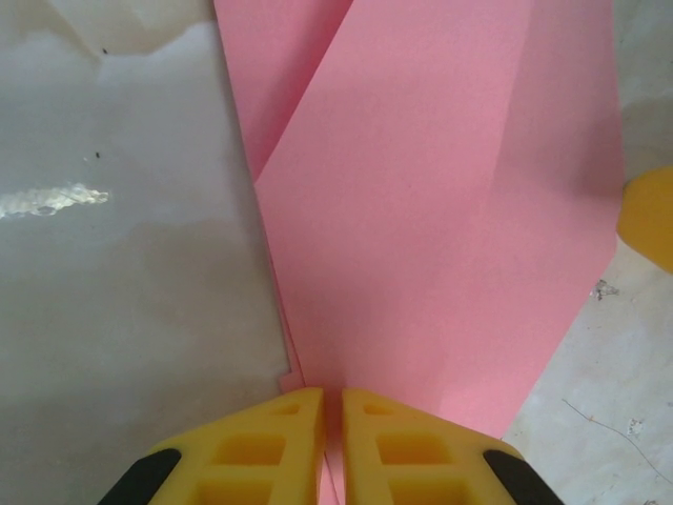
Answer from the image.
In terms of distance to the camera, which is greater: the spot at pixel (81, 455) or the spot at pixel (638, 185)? The spot at pixel (638, 185)
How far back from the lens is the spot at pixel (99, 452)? 8.1 centimeters
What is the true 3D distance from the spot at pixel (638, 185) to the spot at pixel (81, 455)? 14.2 centimeters
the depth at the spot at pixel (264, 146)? 7.8 centimeters
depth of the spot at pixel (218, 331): 8.4 centimeters
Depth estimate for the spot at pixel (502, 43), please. 9.0 centimeters
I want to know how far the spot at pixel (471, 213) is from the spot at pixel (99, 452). 9.4 centimeters
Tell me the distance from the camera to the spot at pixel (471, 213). 9.7 centimeters
